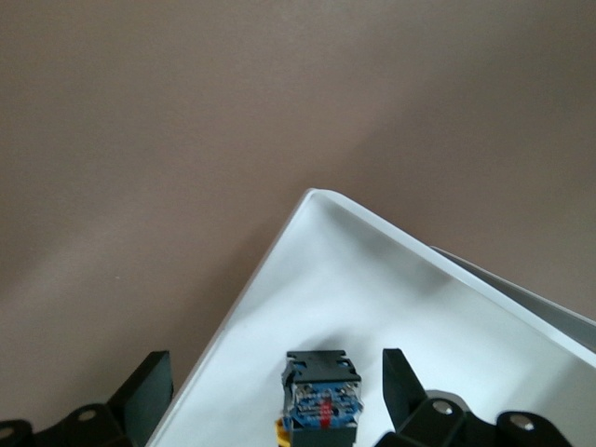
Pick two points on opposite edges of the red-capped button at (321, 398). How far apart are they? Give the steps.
Physical size ≈ 3.7 cm
Opposite edges: (284, 398), (360, 398)
Size in pixels = 360 − 284 = 76 px
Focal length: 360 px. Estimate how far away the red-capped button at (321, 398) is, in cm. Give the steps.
Depth = focal length × physical size ÷ size in pixels = 360 × 3.7 ÷ 76 = 17.5 cm
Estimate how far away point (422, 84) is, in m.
0.320
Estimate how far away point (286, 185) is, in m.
0.321
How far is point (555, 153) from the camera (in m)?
0.356
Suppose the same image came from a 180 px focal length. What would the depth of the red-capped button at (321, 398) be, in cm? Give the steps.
Depth = focal length × physical size ÷ size in pixels = 180 × 3.7 ÷ 76 = 8.8 cm
